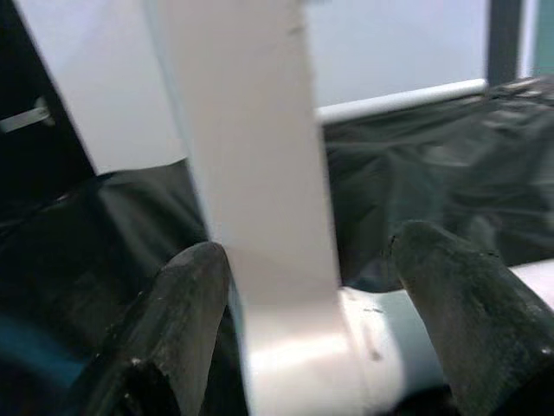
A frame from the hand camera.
Q: Is the distance from the camera to the surface at (x=483, y=309) smaller than the distance from the camera to the surface at (x=225, y=107)?
[1] Yes [2] No
A: 1
Q: Give the depth of the surface at (x=413, y=267) relative to the camera.
[1] 2.2 centimeters [2] 9.2 centimeters [3] 4.5 centimeters [4] 1.1 centimeters
A: 2
Q: What's the range from the camera to the surface at (x=217, y=139)?
[1] 9.2 centimeters [2] 14.2 centimeters
A: 1
Q: So how far away from us is the surface at (x=180, y=54) in this picture?
[1] 5.9 centimeters [2] 8.4 centimeters [3] 12.1 centimeters [4] 4.1 centimeters
A: 2
Q: How far does the camera sit from the surface at (x=330, y=256)?
[1] 5.0 centimeters [2] 10.3 centimeters
A: 2
